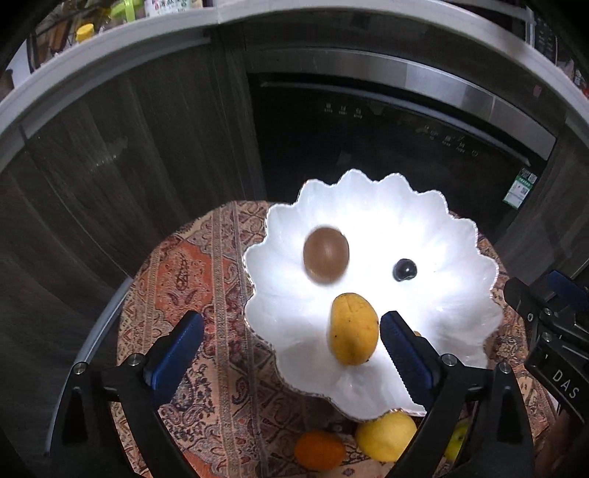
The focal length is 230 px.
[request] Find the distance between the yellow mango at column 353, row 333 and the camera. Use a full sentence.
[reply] The yellow mango at column 353, row 333 appears at a camera distance of 19.4 cm.
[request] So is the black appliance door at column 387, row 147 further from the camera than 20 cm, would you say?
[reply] Yep.
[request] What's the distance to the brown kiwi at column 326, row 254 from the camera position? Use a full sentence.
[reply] The brown kiwi at column 326, row 254 has a depth from the camera of 23.1 cm.
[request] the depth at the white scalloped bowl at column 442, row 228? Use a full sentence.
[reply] Along the camera's viewing axis, the white scalloped bowl at column 442, row 228 is 25.2 cm out.
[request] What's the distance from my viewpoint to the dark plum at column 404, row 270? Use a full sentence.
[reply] The depth of the dark plum at column 404, row 270 is 24.4 cm.
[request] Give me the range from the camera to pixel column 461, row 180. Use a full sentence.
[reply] Looking through the camera, pixel column 461, row 180 is about 31.6 cm away.
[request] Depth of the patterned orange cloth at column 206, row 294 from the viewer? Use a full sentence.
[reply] The patterned orange cloth at column 206, row 294 is at a depth of 27.0 cm.
